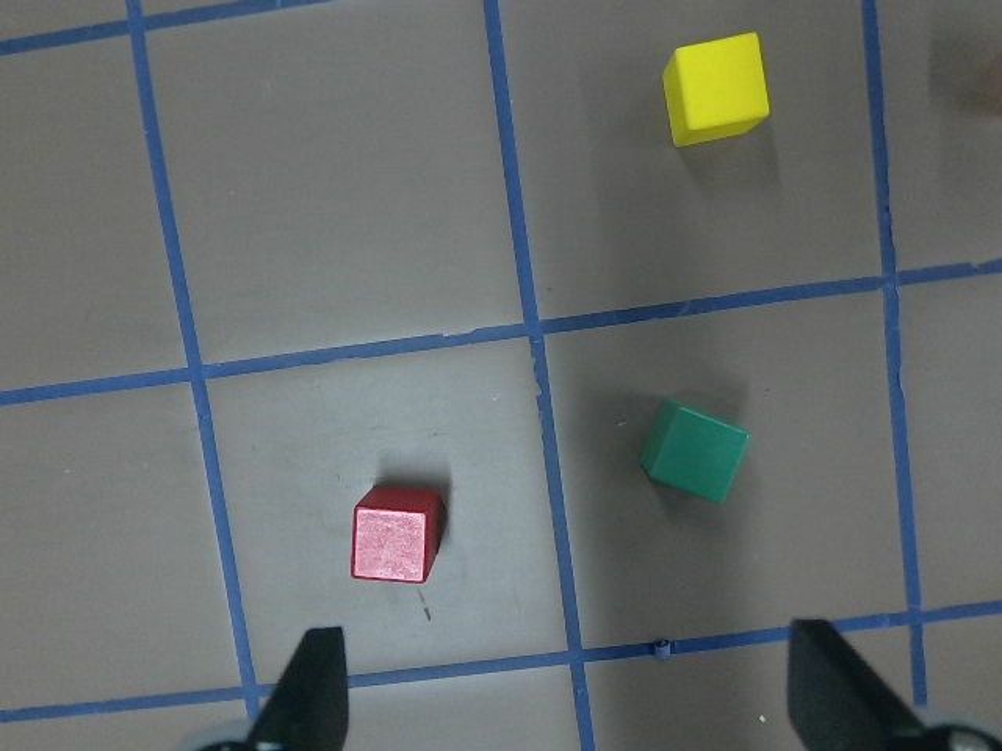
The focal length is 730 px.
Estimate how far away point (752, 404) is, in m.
0.496
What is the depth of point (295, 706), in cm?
11.6
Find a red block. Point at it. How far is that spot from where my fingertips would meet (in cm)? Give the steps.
Where the fingertips would meet: pixel (561, 638), depth ≈ 16.0 cm
Red block: pixel (398, 520), depth ≈ 46.2 cm
Ahead = object depth − fingertip depth = 46.2 − 16.0 = 30.2 cm
Right of the fingertips ≈ -8.0 cm
Down from the fingertips ≈ 3.3 cm
Straight-line distance = √(ahead² + right² + down²) = √(30.2² + (-8.0)² + 3.3²) = 31.4 cm
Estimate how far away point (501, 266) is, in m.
0.491
